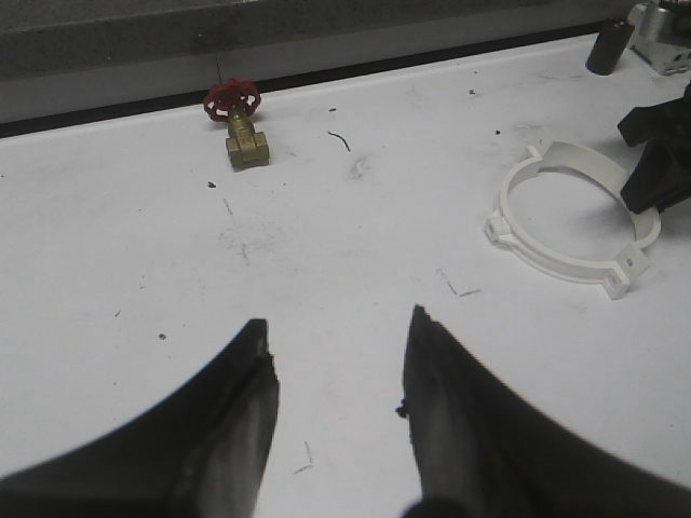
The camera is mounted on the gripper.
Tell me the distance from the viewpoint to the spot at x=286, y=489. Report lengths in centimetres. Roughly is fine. 30 centimetres
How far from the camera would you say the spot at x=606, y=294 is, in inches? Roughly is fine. 15 inches
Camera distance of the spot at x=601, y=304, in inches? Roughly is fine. 15 inches
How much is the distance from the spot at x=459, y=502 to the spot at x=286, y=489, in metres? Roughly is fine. 0.24 metres
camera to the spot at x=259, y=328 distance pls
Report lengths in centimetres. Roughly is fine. 11 centimetres
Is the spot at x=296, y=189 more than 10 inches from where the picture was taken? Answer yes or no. Yes
